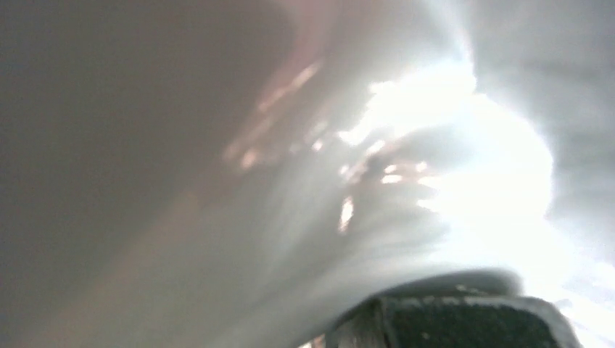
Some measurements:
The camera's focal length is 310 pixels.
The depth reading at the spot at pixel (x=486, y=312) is 0.032 m.
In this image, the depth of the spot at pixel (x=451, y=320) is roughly 0.031 m.
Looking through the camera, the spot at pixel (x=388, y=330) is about 0.031 m away.
